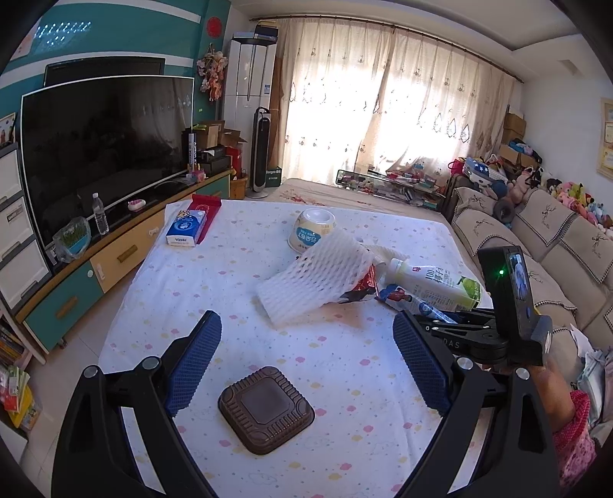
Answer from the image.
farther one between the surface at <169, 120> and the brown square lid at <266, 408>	the surface at <169, 120>
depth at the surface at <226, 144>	2.03m
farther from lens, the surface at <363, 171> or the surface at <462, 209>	the surface at <363, 171>
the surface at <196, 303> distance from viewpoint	0.27m
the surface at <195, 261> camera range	0.34m
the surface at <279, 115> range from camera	2.50m
